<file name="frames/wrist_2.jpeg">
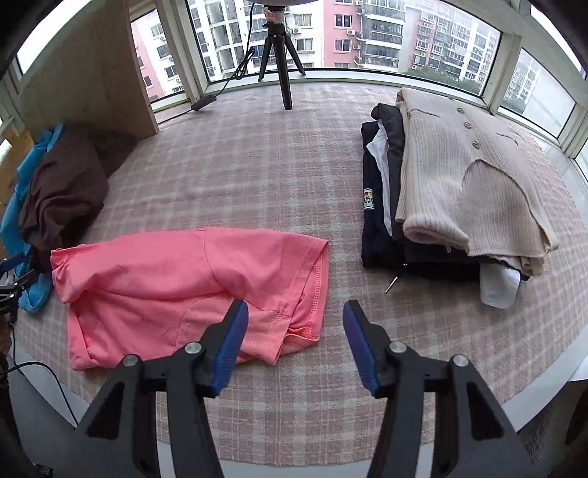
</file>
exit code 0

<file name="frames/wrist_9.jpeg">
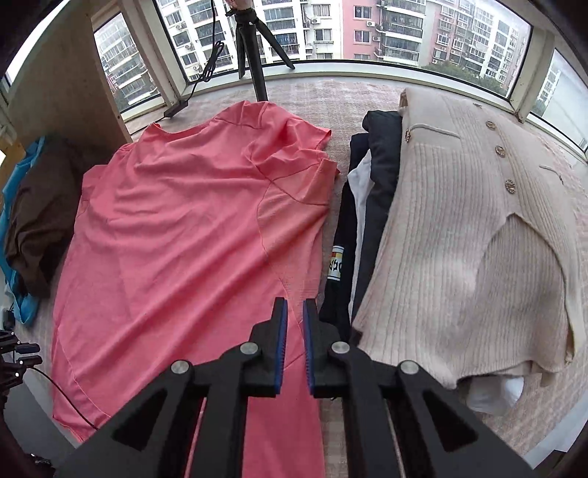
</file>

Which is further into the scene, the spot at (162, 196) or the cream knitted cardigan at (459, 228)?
spot at (162, 196)

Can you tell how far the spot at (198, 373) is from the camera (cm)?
6.6

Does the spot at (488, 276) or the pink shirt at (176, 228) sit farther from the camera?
pink shirt at (176, 228)

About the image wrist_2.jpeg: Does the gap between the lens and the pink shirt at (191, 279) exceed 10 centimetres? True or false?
True.

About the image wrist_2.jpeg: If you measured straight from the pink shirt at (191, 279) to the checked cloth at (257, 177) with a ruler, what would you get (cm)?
17.6

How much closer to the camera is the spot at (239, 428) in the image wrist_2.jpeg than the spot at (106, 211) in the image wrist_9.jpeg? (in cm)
9.3

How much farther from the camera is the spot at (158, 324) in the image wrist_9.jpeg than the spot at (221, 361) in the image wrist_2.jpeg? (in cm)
12.1

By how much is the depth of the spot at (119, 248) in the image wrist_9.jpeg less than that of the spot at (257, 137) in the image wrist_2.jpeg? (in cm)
12.0

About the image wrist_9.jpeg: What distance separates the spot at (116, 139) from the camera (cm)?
33.9

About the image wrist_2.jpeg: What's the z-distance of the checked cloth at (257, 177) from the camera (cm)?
31.8

